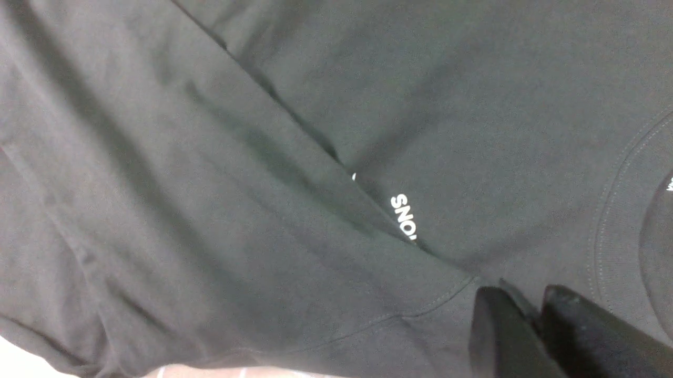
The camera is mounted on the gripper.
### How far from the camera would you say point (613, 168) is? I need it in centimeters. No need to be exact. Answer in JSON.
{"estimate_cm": 26}

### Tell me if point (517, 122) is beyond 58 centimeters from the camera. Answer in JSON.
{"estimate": false}

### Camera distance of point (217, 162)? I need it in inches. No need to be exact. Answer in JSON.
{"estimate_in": 11}

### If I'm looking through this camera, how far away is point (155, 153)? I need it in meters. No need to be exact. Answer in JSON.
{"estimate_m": 0.30}

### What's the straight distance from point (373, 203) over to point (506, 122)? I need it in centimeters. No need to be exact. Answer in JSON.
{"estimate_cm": 9}

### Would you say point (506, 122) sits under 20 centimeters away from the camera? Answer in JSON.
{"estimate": false}

